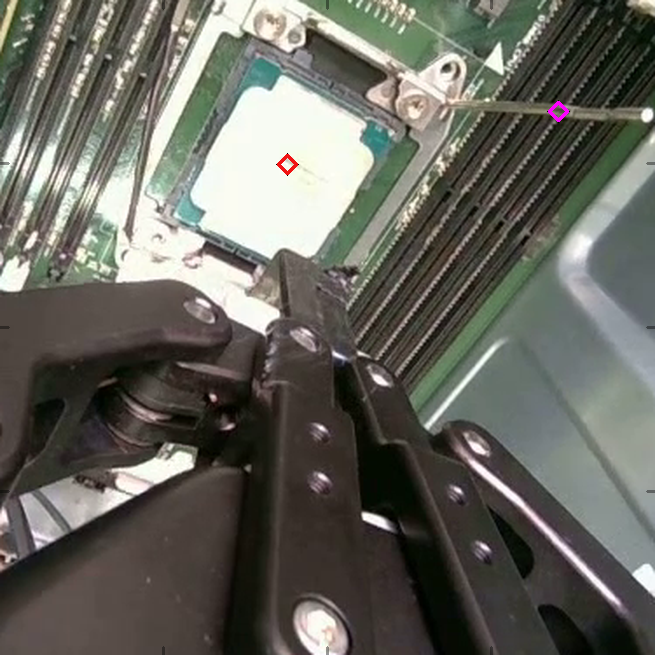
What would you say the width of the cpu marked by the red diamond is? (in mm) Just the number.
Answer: 44
